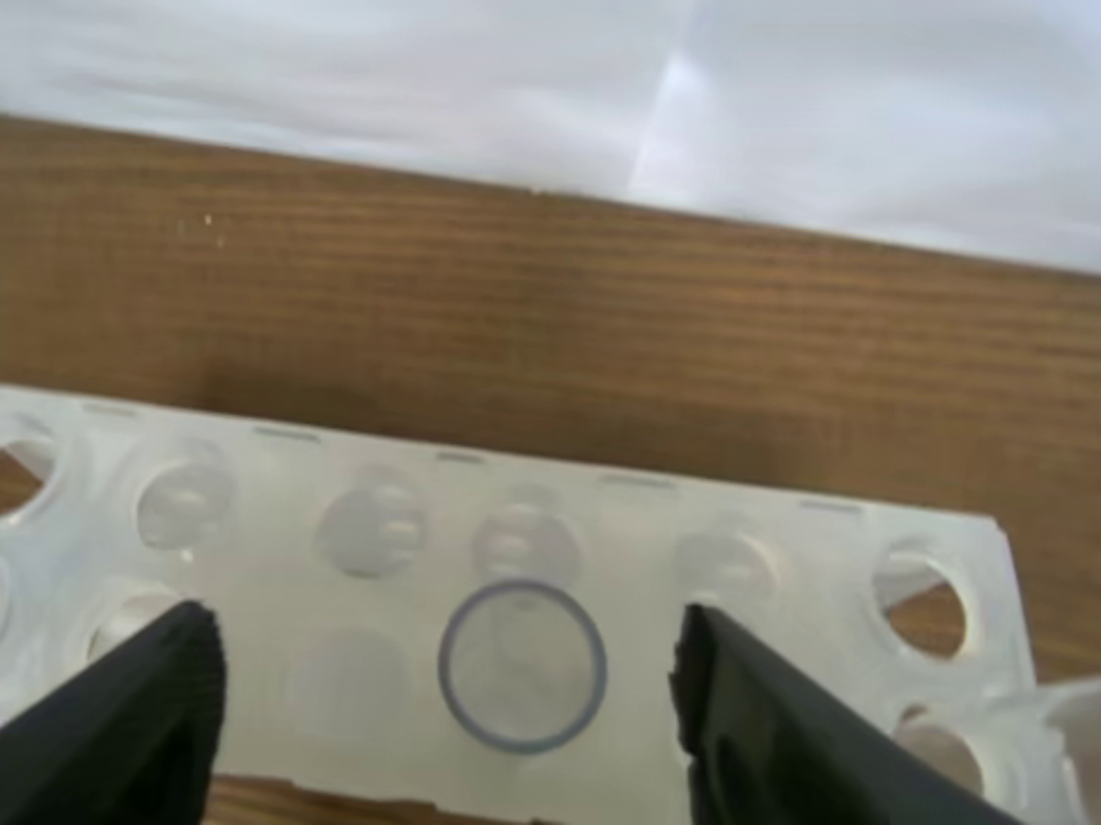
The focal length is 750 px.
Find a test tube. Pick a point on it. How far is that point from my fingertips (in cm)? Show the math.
Where the fingertips would meet: pixel (448, 650), depth ≈ 9.9 cm
Test tube: pixel (524, 661), depth ≈ 11.6 cm
Ahead = object depth − fingertip depth = 11.6 − 9.9 = 1.7 cm
Right of the fingertips ≈ 1.2 cm
Down from the fingertips ≈ 0.7 cm
Total distance = √(ahead² + right² + down²) = √(1.7² + 1.2² + 0.7²) = 2.2 cm
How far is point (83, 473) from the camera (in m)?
0.128
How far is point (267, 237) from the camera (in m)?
0.271
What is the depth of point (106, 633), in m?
0.118
